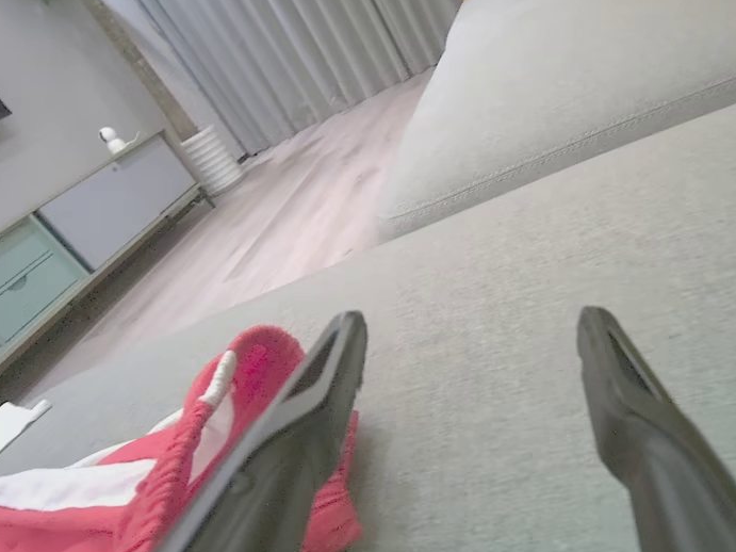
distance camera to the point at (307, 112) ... 3.90 m
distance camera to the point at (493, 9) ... 1.36 m
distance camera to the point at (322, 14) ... 3.52 m
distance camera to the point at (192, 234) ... 2.87 m
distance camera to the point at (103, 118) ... 3.20 m
